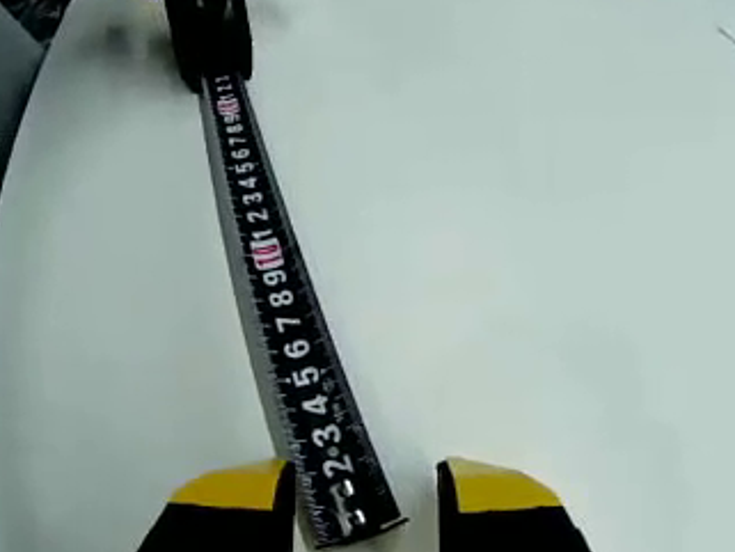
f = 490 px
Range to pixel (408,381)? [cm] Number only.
16.0
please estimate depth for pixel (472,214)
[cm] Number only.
20.0
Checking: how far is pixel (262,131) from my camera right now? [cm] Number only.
23.0
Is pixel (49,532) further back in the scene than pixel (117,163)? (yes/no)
No
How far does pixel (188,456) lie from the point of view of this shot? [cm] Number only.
14.3
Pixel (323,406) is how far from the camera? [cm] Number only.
13.7
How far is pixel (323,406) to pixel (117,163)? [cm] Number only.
16.9
